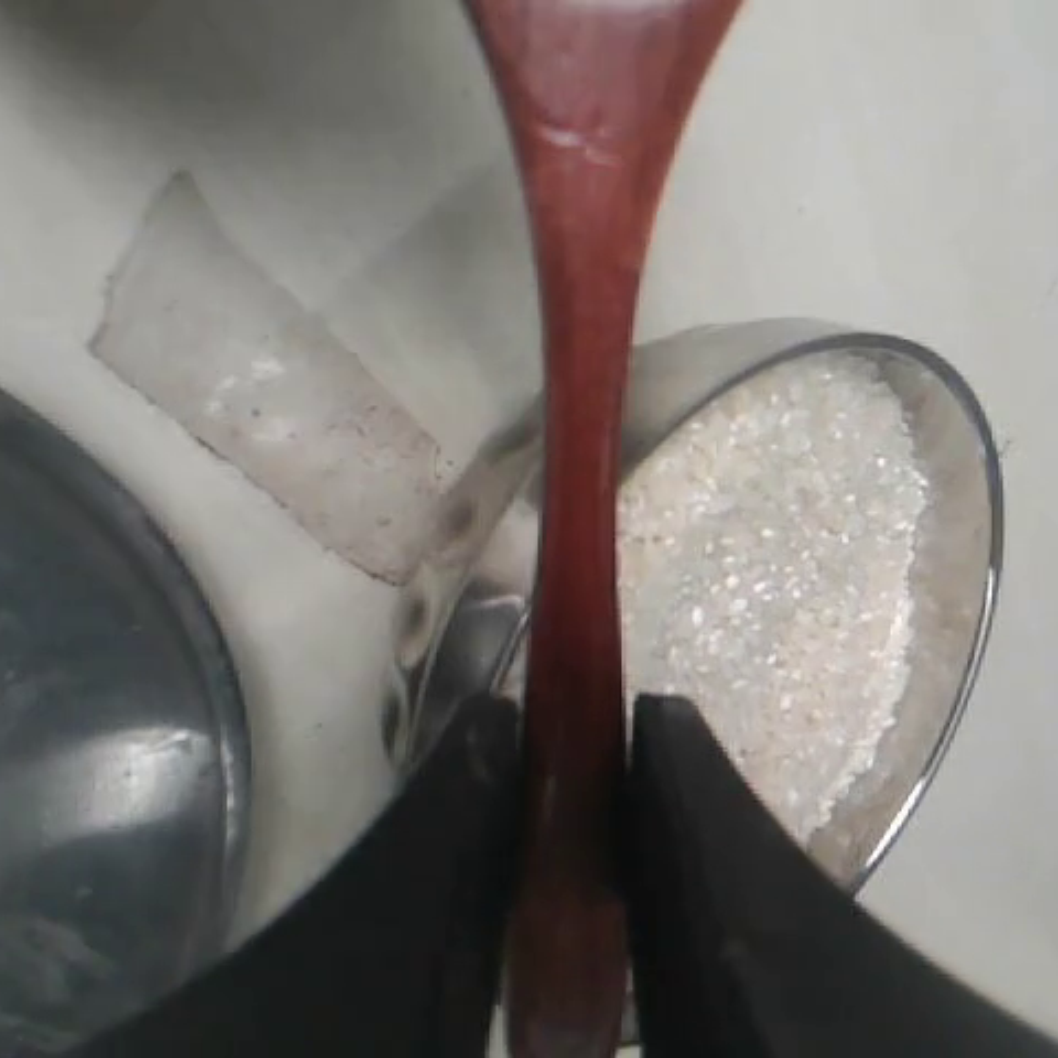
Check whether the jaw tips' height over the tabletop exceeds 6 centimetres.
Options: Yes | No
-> Yes
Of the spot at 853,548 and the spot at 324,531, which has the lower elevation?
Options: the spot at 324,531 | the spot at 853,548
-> the spot at 324,531
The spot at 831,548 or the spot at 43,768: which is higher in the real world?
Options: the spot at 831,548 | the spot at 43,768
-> the spot at 831,548
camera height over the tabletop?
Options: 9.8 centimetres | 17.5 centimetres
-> 17.5 centimetres
